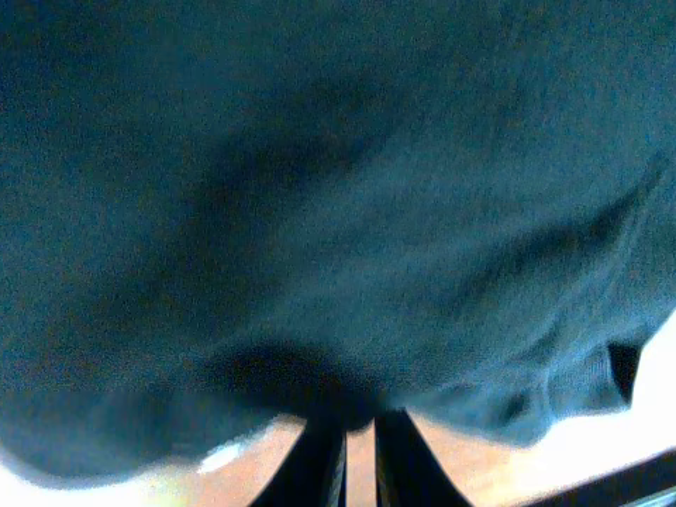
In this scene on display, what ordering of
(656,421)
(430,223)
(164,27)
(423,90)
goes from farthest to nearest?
(656,421) → (430,223) → (423,90) → (164,27)

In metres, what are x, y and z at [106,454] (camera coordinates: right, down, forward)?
(-0.069, 0.060, 0.139)

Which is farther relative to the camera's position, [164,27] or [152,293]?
[152,293]

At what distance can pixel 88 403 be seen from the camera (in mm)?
127

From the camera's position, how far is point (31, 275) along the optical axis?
10.0cm

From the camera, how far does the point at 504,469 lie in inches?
9.28

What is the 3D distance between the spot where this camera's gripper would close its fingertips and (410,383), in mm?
35

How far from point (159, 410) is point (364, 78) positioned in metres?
0.10

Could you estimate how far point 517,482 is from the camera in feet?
0.82

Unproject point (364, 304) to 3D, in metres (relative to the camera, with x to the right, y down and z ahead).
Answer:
(0.007, 0.013, 0.118)

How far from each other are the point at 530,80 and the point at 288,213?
0.207ft

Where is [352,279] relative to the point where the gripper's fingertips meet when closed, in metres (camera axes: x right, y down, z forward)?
(-0.001, -0.027, 0.019)

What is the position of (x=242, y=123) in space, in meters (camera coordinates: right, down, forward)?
(-0.019, -0.026, 0.093)

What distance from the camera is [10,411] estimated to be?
126 millimetres

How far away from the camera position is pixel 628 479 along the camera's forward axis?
0.923ft

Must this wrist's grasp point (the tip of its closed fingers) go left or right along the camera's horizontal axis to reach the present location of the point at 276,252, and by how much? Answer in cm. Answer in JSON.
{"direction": "left", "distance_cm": 1.8}

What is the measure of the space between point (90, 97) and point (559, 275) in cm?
13.2

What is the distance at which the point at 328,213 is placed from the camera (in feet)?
0.34

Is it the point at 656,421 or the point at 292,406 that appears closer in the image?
the point at 292,406

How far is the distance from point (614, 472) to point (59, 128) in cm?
33.6

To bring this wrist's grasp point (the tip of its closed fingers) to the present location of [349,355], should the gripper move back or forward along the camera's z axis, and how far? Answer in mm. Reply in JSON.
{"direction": "forward", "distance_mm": 25}

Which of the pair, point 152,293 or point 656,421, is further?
point 656,421

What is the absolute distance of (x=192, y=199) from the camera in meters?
0.10

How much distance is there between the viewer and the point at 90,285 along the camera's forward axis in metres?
0.10

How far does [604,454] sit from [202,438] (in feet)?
0.79

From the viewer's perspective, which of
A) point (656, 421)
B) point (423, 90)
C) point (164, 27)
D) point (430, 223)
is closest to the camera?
point (164, 27)
